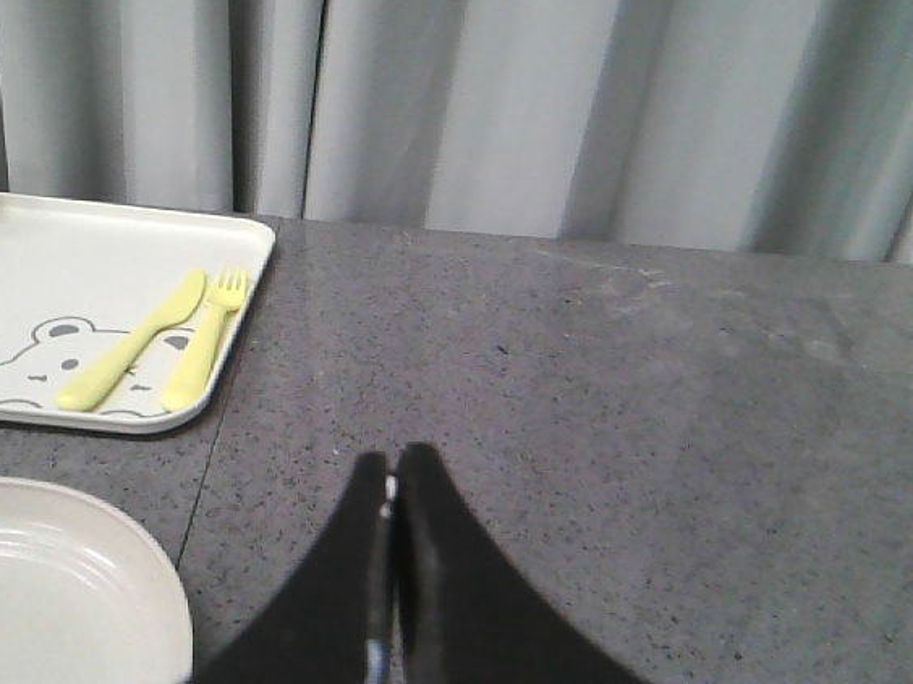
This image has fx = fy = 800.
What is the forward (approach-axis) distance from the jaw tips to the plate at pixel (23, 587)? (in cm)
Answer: 17 cm or so.
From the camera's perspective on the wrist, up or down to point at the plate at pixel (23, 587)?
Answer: Down in the wrist-cam view.
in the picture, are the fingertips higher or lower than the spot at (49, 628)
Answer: The fingertips are higher in the picture.
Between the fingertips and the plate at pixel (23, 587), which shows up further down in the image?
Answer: In the image, the plate at pixel (23, 587) appears further down.
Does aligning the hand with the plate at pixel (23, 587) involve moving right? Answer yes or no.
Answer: No
